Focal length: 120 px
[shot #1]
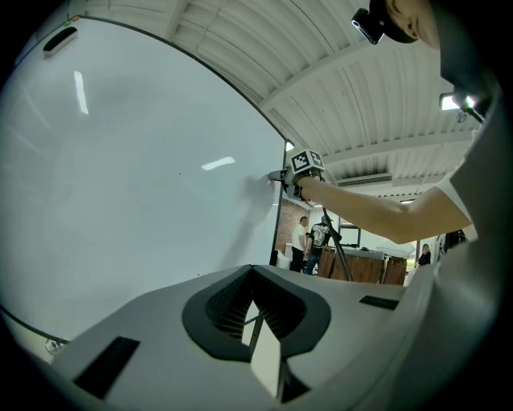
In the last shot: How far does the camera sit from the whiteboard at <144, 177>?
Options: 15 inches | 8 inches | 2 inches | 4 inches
8 inches
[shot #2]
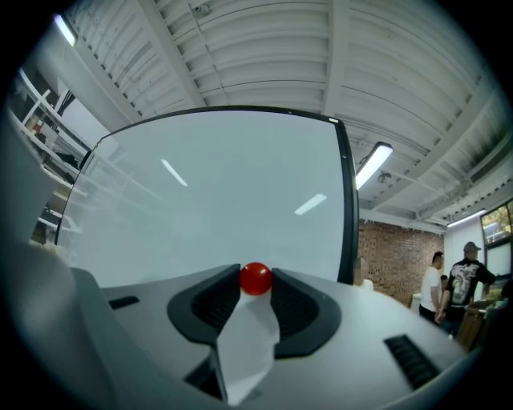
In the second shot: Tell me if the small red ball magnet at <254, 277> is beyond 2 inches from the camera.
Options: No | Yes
Yes
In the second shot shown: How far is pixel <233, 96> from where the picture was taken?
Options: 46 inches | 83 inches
46 inches
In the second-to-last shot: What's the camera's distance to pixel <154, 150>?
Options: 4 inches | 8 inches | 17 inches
8 inches
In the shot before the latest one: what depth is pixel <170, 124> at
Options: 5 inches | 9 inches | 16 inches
9 inches
